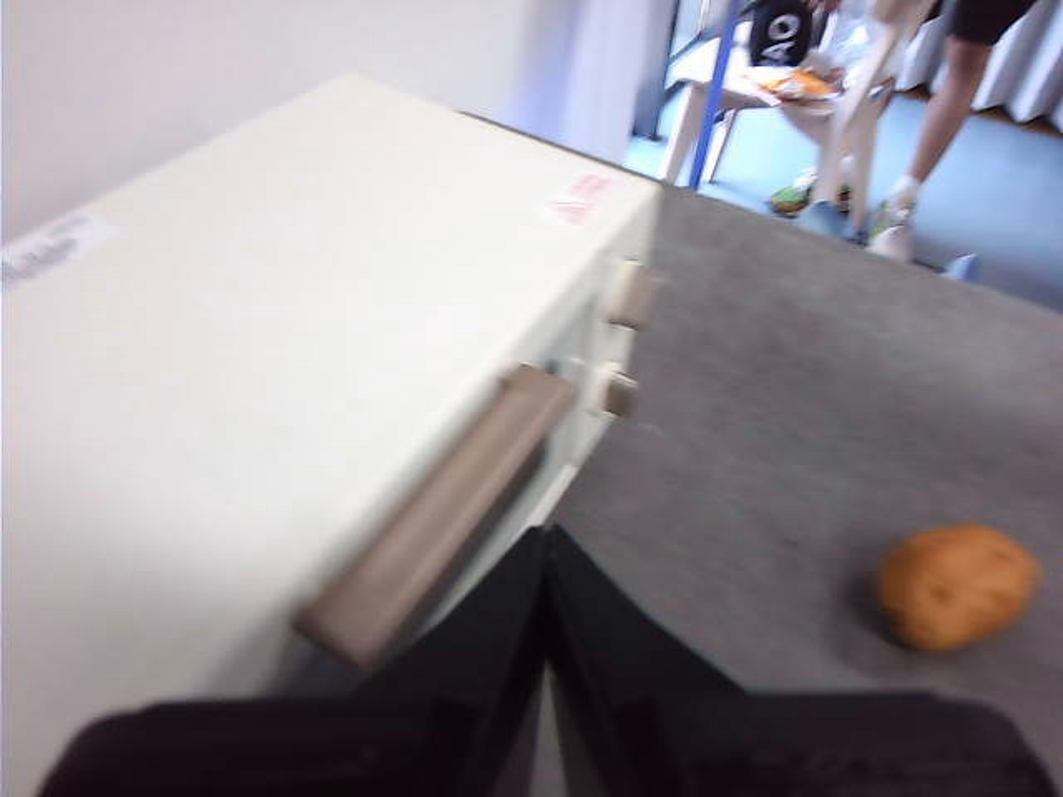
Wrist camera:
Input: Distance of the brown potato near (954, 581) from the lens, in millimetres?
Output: 411
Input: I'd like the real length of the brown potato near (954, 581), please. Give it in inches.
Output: 3.4
